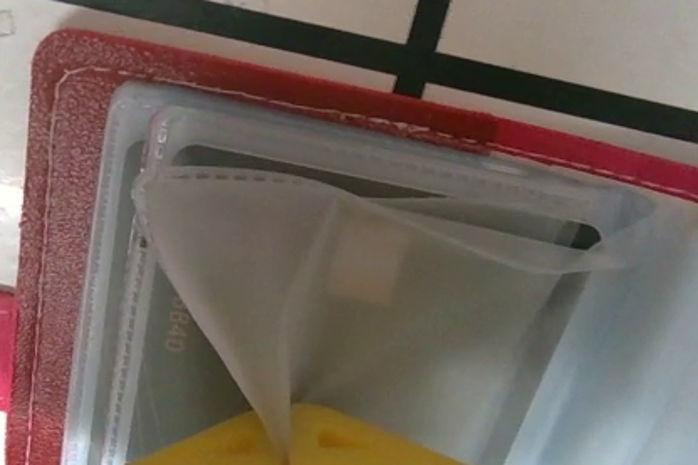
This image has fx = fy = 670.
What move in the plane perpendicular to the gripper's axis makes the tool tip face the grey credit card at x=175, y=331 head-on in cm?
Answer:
Left 1.5 centimetres, up 1.5 centimetres.
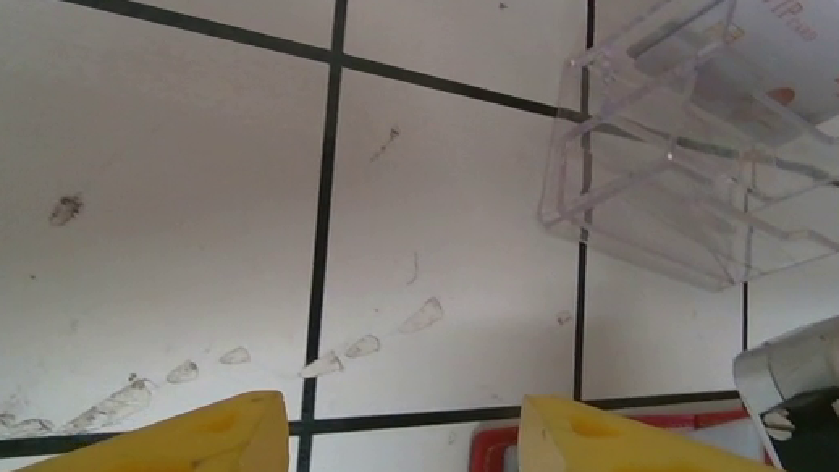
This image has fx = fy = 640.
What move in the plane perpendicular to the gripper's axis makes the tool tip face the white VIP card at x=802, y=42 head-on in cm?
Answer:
Right 12.8 centimetres, up 2.5 centimetres.
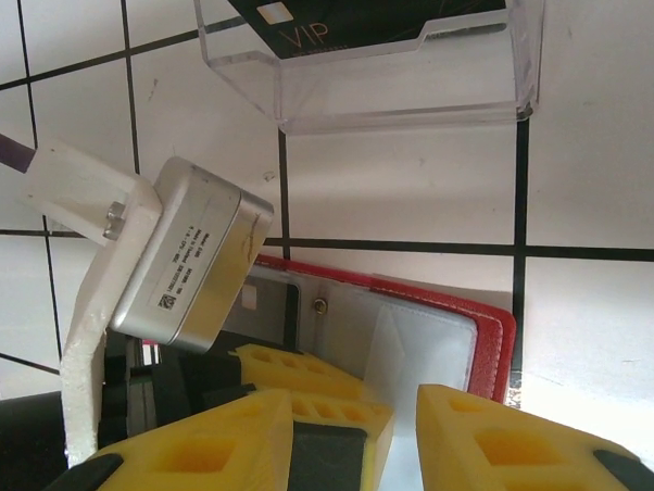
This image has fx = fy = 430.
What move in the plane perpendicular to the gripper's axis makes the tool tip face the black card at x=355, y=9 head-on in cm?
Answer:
Right 0.2 centimetres, up 8.1 centimetres.
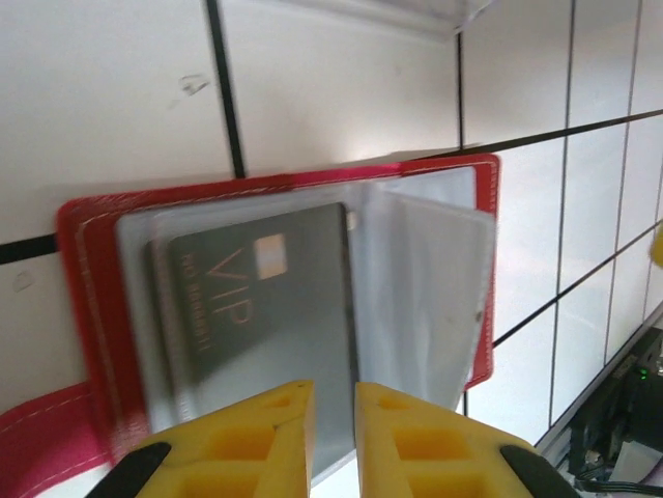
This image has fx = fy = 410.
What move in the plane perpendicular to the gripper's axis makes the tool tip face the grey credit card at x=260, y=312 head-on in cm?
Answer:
Left 2.0 centimetres, up 0.8 centimetres.
